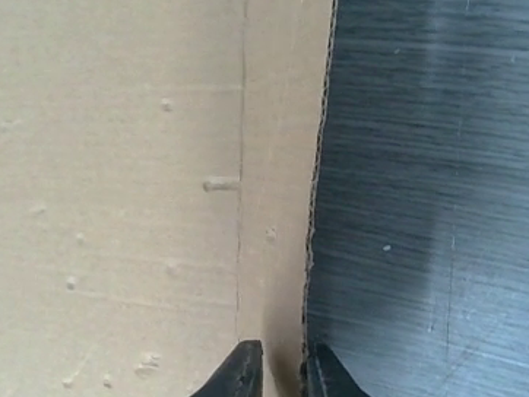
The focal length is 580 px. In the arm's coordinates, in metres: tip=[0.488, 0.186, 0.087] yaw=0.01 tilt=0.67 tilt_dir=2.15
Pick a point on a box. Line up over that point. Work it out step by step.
Box: pixel (76, 113)
Going straight down, the gripper lands at: (357, 273)
Offset right in the picture ≈ -0.113 m
Offset up in the picture ≈ 0.056 m
Picture right, in the arm's axes = (cos(yaw), sin(yaw)) = (cos(0.01), sin(0.01)) = (1.000, 0.010)
Picture up, in the arm's axes = (-sin(yaw), cos(yaw)) = (-0.010, 1.000)
Move = offset right × picture right + offset up × picture up = -0.113 × (1.000, 0.010) + 0.056 × (-0.010, 1.000) = (-0.114, 0.055) m
Target = tip + move = (0.488, 0.186) + (-0.114, 0.055) = (0.374, 0.241) m
Length of the move = √((-0.114)² + 0.055²) = 0.127 m
Already lined up (within 0.02 m)? 0.127 ≥ 0.02, so no
